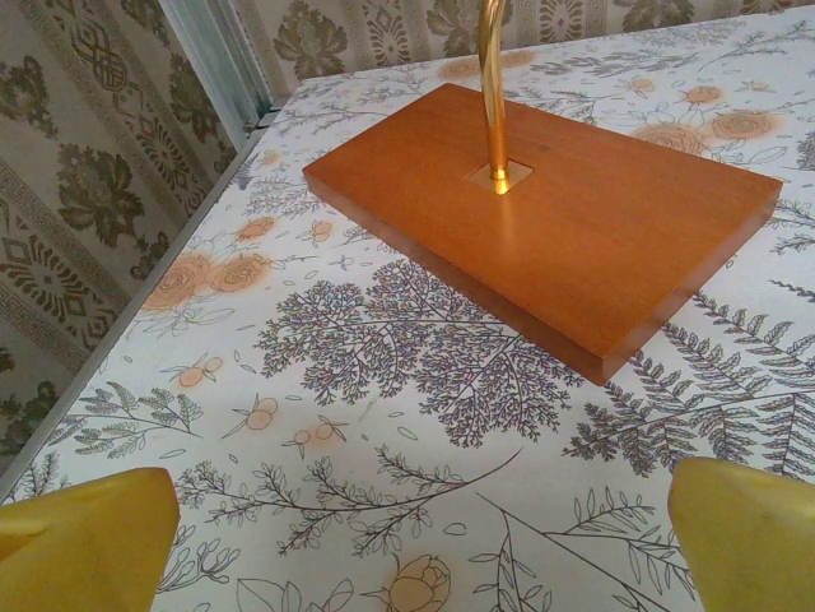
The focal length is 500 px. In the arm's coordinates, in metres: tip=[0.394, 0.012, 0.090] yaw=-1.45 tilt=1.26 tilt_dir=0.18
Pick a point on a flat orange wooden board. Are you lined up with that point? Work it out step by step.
Flat orange wooden board: pixel (573, 244)
Where the gripper would land if lowered vertically: (470, 600)
Offset right in the picture ≈ 0.057 m
Offset up in the picture ≈ 0.123 m
Picture right, in the arm's axes = (cos(yaw), sin(yaw)) = (cos(-1.45), sin(-1.45)) = (0.121, -0.993)
Picture up, in the arm's axes = (-sin(yaw), cos(yaw)) = (0.993, 0.121)
Move = offset right × picture right + offset up × picture up = 0.057 × (0.121, -0.993) + 0.123 × (0.993, 0.121) = (0.129, -0.042) m
Target = tip + move = (0.394, 0.012) + (0.129, -0.042) = (0.523, -0.030) m
Length of the move = √(0.129² + (-0.042)²) = 0.136 m
Lined up (within 0.02 m)? 0.136 ≥ 0.02, so no
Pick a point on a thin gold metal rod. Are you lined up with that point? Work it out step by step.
Thin gold metal rod: pixel (494, 94)
Where the gripper would land if lowered vertically: (470, 600)
Offset right in the picture ≈ 0.035 m
Offset up in the picture ≈ 0.176 m
Picture right, in the arm's axes = (cos(yaw), sin(yaw)) = (cos(-1.45), sin(-1.45)) = (0.121, -0.993)
Picture up, in the arm's axes = (-sin(yaw), cos(yaw)) = (0.993, 0.121)
Move = offset right × picture right + offset up × picture up = 0.035 × (0.121, -0.993) + 0.176 × (0.993, 0.121) = (0.179, -0.013) m
Target = tip + move = (0.394, 0.012) + (0.179, -0.013) = (0.573, -0.001) m
Length of the move = √(0.179² + (-0.013)²) = 0.179 m
Lined up (within 0.02 m)? 0.179 ≥ 0.02, so no
